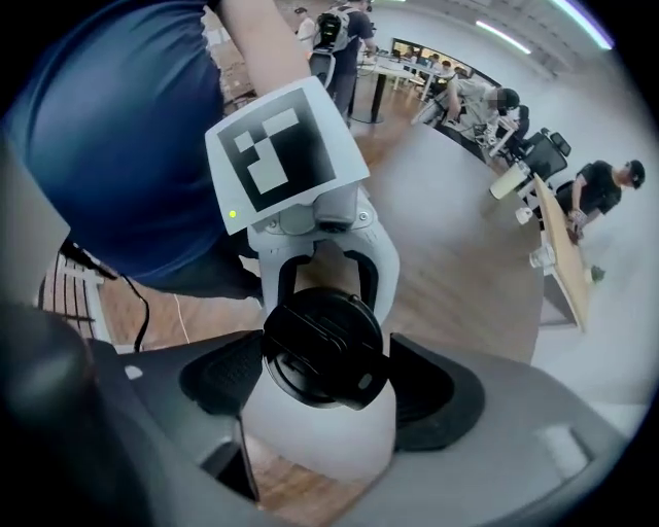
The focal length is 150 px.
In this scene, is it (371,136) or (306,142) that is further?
(371,136)

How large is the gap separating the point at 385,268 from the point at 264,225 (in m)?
0.114

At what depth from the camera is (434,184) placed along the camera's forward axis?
1.259 ft

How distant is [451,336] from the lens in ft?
0.864

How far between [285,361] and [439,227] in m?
0.427

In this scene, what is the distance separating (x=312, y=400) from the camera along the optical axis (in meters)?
0.072

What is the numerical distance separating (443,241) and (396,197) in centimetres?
16.2

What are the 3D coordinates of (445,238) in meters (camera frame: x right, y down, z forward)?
(0.294, -0.050, 0.333)

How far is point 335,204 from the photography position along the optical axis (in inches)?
4.19

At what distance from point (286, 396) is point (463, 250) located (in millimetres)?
519

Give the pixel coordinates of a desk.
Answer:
[561, 257]

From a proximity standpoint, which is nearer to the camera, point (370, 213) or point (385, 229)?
point (370, 213)

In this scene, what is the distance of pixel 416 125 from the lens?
19.24 inches

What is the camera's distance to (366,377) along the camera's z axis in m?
0.074

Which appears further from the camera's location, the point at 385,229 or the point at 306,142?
the point at 385,229

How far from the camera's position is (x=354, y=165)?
3.81 inches

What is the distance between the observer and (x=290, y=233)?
124mm

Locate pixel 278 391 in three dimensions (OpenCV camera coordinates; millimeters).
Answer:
(-94, 253, 232)
